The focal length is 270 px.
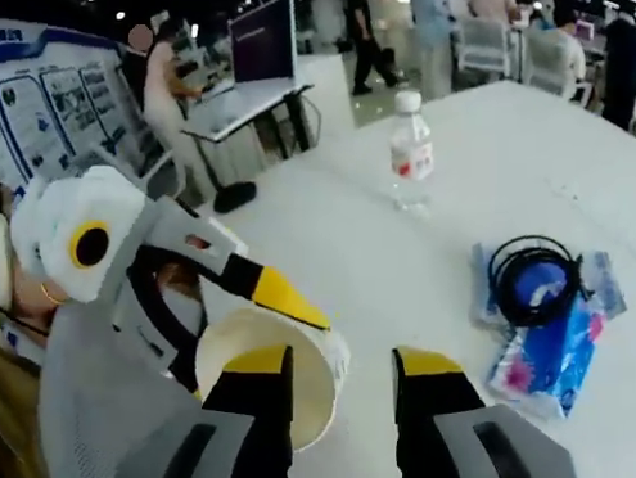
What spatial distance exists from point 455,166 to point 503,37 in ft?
7.327

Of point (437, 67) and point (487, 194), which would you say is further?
point (437, 67)

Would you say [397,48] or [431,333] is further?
[397,48]

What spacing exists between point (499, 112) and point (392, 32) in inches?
172.97

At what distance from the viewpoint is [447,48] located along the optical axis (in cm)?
195.5

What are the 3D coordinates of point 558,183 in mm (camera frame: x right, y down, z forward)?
(428, -98, 339)

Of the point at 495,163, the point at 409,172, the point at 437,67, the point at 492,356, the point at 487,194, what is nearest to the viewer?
the point at 492,356

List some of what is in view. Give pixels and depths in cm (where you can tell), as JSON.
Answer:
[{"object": "red-labelled water bottle", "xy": [409, 162]}, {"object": "white table", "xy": [490, 170], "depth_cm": 41.0}, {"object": "black cable coil", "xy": [537, 280]}]

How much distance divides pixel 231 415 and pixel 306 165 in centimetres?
54.9

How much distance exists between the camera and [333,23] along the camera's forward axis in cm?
397.7

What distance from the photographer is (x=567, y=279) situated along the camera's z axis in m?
0.192

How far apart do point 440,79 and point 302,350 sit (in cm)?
311.8

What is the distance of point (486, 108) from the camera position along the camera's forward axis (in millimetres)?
588

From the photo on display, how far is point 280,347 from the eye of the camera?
0.108m

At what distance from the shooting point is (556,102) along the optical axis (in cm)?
56.1

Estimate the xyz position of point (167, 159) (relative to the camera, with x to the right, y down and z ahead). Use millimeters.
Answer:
(-840, -425, 1300)

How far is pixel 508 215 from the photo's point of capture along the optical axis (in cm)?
33.2

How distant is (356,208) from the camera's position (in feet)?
1.412
